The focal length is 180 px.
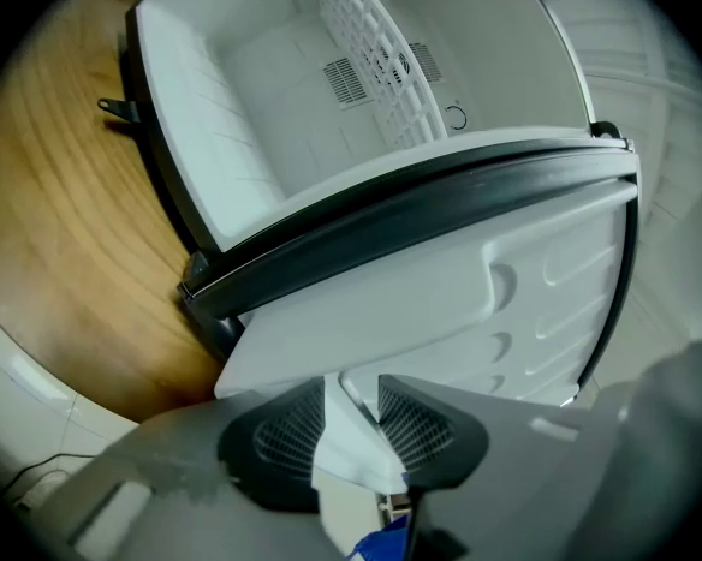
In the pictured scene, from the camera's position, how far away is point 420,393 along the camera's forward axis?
0.250ft

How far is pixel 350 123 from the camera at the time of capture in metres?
0.257

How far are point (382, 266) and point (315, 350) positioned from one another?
0.052m

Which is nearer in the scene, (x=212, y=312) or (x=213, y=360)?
(x=212, y=312)

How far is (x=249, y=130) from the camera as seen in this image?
0.740 feet

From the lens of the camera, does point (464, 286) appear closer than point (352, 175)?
Yes

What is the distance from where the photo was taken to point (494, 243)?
73 millimetres

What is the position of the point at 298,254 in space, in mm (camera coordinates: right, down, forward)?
(-27, -14, 91)

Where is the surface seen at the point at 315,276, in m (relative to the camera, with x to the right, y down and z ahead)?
(-0.019, -0.002, 0.096)

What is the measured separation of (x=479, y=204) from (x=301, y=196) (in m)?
0.118

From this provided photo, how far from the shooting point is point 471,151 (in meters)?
0.071

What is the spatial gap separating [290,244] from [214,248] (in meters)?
0.100

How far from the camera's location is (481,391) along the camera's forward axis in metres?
0.151

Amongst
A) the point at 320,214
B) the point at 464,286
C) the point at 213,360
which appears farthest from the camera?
the point at 213,360

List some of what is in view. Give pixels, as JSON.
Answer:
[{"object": "ribbed white door", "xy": [524, 298]}, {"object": "wire shelf", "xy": [374, 58]}, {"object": "wooden board", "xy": [57, 250]}]

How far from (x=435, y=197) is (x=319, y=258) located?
0.064 metres

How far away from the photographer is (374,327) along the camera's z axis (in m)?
0.062

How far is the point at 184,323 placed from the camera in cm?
11.9
